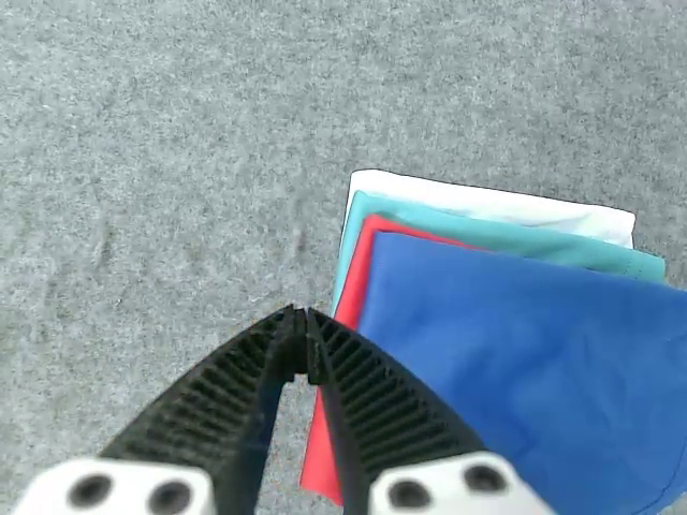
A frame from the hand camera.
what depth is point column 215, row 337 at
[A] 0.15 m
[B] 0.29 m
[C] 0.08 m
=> B
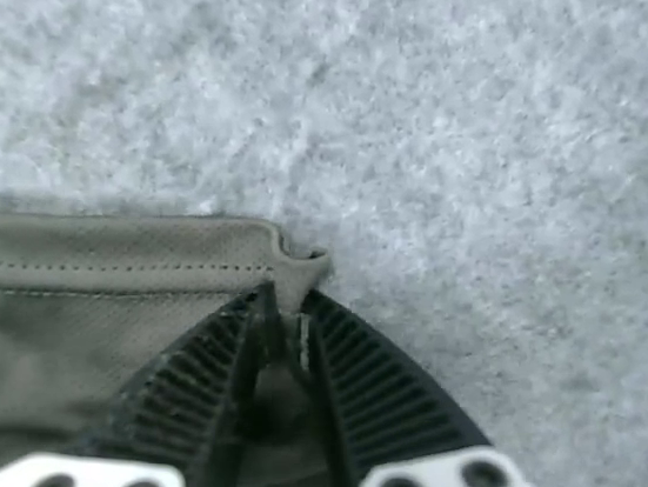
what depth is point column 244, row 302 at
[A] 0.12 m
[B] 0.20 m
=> A
